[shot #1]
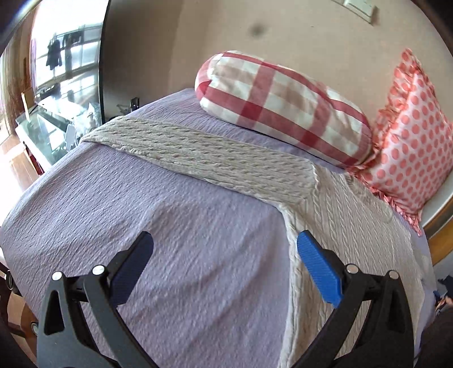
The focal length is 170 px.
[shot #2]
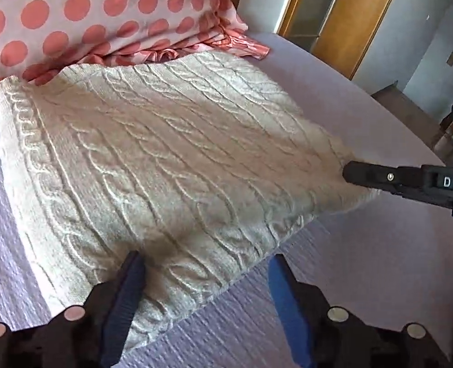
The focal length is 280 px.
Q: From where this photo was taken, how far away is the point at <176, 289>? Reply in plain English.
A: About 4.7 inches from the camera.
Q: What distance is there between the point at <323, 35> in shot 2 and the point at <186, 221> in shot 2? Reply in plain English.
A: Somewhere around 69.2 inches.
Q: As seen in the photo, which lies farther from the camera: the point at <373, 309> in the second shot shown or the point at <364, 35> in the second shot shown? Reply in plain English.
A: That would be the point at <364, 35> in the second shot shown.
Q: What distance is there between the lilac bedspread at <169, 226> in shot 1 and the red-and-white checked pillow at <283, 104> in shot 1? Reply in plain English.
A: Best guess: 10.3 inches.
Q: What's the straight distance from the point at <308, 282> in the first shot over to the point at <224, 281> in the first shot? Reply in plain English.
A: About 3.4 inches, straight-line.
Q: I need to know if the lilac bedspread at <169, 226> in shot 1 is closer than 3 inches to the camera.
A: nope
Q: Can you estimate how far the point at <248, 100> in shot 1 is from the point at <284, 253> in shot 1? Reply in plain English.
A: Just about 9.5 inches.
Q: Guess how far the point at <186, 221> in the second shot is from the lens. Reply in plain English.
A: It's 5.1 inches away.
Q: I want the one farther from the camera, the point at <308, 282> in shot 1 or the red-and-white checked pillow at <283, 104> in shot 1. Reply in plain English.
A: Looks like the red-and-white checked pillow at <283, 104> in shot 1.
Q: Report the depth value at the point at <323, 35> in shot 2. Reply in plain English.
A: 58.2 inches or so.
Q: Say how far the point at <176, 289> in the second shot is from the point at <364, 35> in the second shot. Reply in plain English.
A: Approximately 67.9 inches.
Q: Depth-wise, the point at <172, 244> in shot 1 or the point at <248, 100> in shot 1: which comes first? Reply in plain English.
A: I'd say the point at <172, 244> in shot 1.
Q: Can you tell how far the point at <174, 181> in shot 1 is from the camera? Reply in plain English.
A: The camera is 7.9 inches from the point at <174, 181> in shot 1.
